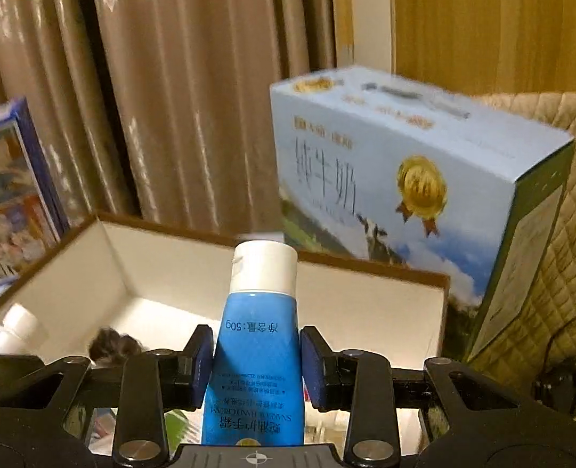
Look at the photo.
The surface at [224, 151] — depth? Approximately 142.6 cm.
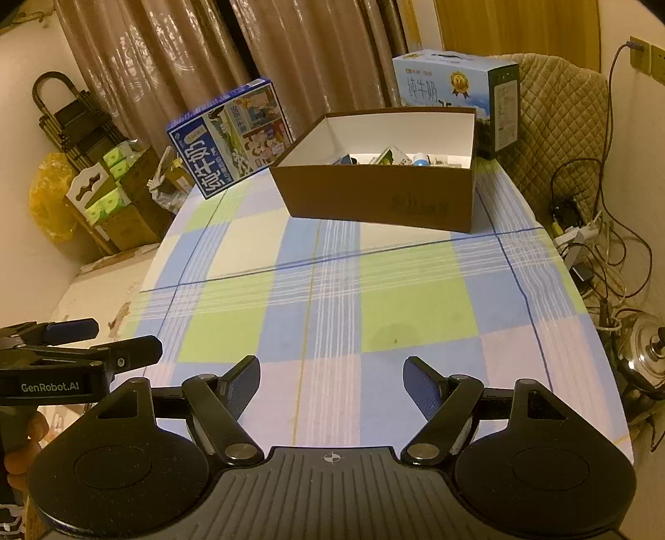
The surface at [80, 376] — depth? Approximately 11.4 cm.
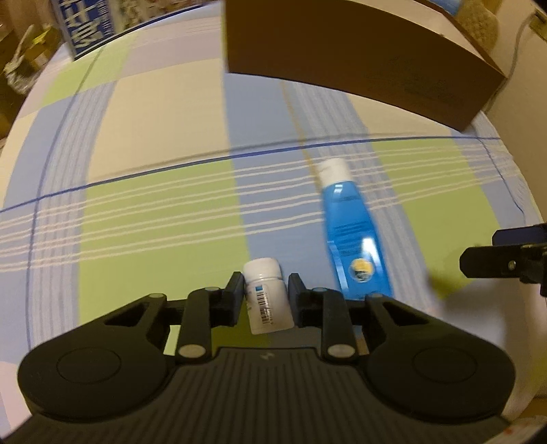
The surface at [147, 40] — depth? Approximately 31.7 cm.
